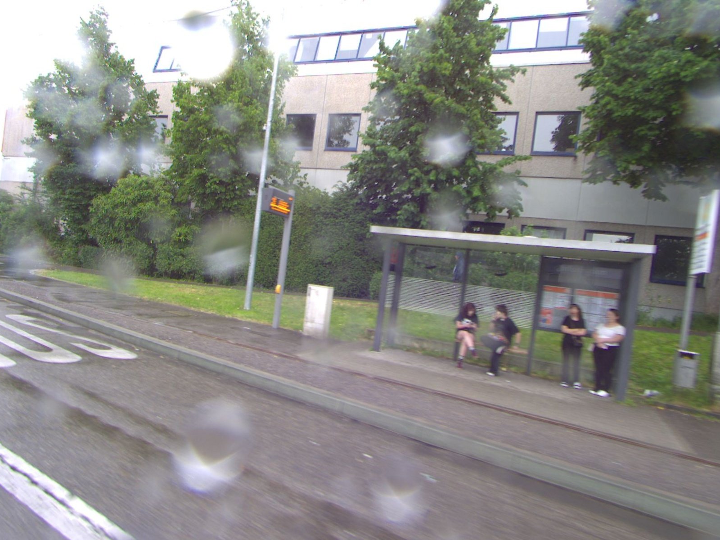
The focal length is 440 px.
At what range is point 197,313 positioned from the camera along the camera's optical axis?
11.9 meters

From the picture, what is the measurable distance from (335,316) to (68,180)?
18.7 meters

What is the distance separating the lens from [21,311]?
907cm

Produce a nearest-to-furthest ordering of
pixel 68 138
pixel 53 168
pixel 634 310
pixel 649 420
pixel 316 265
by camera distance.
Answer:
pixel 649 420, pixel 634 310, pixel 316 265, pixel 68 138, pixel 53 168

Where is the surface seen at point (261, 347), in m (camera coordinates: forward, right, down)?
(8.25, -1.86, 1.41)

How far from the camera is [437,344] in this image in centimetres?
1020

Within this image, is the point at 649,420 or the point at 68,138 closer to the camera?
the point at 649,420

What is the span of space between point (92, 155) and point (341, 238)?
13194 mm

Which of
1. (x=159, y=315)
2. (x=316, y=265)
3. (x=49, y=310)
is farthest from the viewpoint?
(x=316, y=265)

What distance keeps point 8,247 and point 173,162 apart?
13370 mm

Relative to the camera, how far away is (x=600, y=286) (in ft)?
28.3

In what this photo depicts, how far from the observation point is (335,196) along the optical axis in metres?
17.9

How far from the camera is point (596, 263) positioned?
8655 mm

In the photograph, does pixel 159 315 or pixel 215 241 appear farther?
pixel 215 241

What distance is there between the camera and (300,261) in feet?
57.2

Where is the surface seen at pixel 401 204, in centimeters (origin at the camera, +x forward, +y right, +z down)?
(1699, 153, -238)

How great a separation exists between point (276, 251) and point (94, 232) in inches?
422

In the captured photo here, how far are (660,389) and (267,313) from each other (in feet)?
29.9

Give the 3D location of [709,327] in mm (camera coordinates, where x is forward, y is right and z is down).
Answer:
(13203, 9966, 1586)

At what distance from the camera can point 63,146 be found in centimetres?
2068

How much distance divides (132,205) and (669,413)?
19533 mm

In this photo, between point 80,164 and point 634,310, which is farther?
point 80,164

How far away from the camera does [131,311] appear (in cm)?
1036
